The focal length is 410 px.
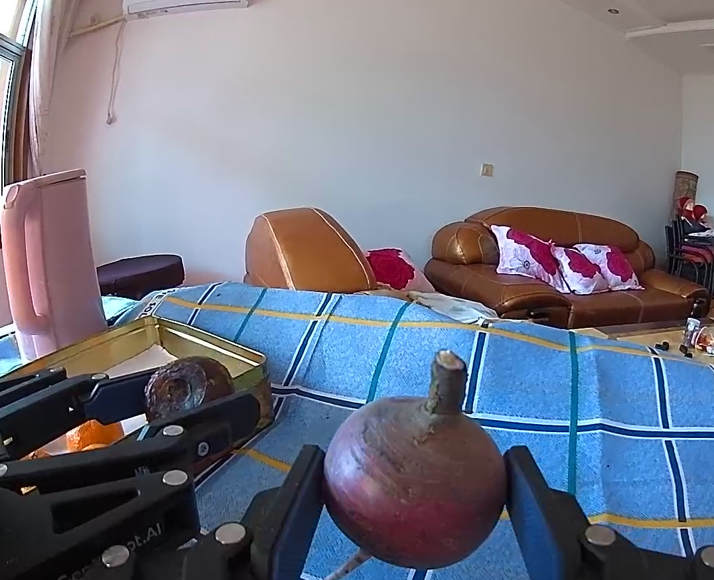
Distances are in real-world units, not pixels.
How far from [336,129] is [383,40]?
0.711 m

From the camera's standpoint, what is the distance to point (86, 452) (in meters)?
0.091

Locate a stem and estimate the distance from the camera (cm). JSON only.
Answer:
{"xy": [447, 385], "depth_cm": 9.3}

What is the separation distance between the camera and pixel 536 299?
6.453ft

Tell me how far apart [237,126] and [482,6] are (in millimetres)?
1951

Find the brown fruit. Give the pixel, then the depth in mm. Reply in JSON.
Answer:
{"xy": [188, 387], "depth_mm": 153}

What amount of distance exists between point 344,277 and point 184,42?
2.015m

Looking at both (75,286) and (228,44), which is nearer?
(75,286)

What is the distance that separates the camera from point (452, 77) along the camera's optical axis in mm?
2516

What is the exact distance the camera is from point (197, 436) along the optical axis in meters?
0.123

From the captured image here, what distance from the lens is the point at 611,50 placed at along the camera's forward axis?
2719mm

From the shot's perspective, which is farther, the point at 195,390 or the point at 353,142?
the point at 353,142

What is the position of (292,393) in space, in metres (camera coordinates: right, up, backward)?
(-0.055, -0.085, -0.333)

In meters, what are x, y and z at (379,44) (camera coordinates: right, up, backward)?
(0.088, 1.631, -2.344)

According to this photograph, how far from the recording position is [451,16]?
2.385 meters

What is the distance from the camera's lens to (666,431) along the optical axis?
0.219 metres

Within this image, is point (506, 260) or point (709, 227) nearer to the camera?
point (506, 260)

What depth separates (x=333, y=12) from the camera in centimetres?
221.1

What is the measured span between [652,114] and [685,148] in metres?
0.620
